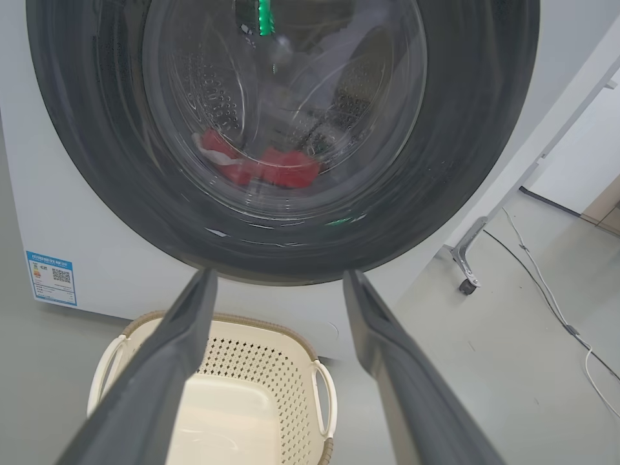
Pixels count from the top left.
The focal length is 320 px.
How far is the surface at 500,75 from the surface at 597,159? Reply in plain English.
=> About 3.44 m.
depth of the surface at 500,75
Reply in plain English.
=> The surface at 500,75 sits about 0.30 m away.
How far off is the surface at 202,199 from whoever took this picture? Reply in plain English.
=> It's 0.37 m away.
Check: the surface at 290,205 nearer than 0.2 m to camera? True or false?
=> False
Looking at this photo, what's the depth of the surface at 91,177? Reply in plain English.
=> I'd say 0.32 m.
